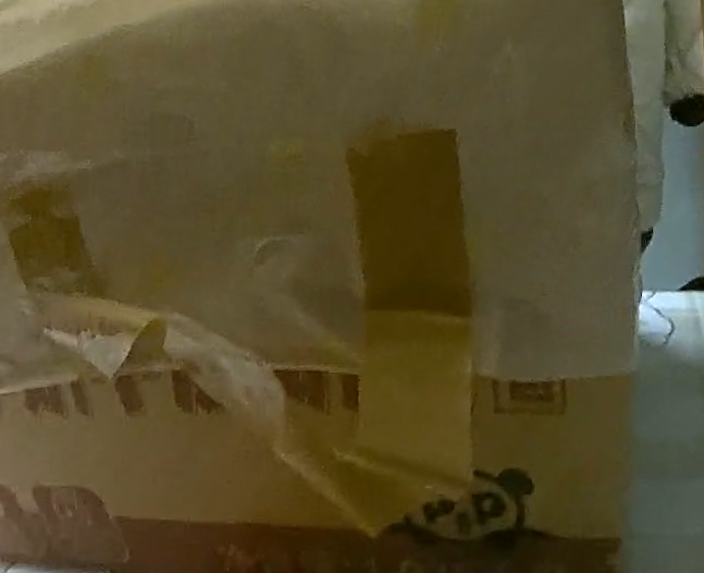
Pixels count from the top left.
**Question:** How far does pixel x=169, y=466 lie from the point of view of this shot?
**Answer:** Pixel x=169, y=466 sits about 28.6 centimetres away.

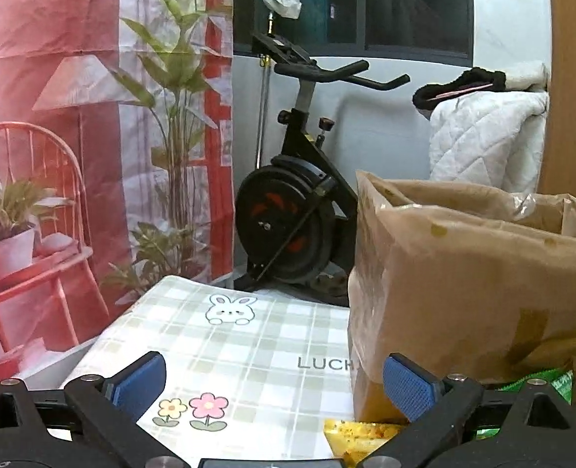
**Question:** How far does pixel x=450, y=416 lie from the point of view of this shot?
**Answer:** Pixel x=450, y=416 sits about 7.3 centimetres away.

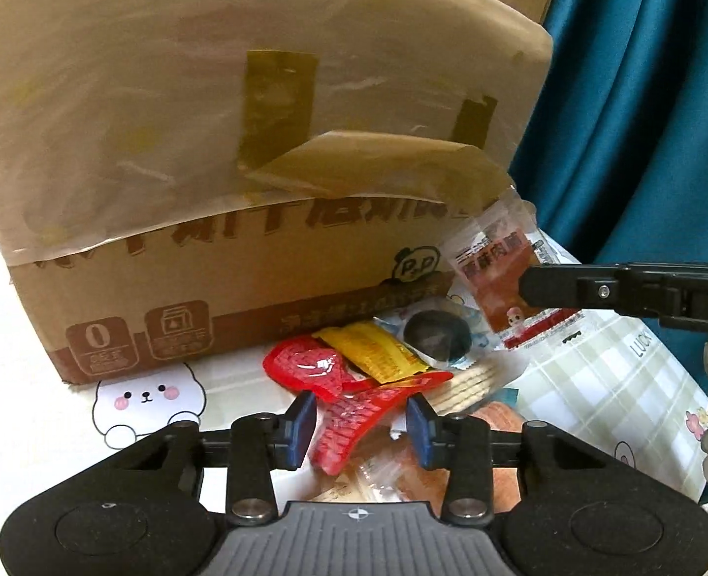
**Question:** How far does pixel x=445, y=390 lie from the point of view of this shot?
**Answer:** Pixel x=445, y=390 sits about 19.6 centimetres away.

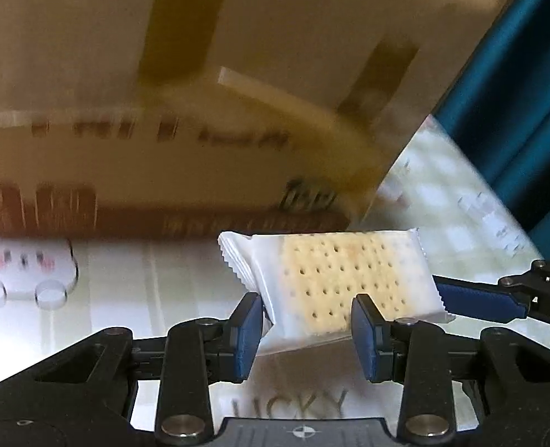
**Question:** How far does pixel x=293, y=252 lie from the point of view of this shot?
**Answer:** Pixel x=293, y=252 sits about 16.5 centimetres away.

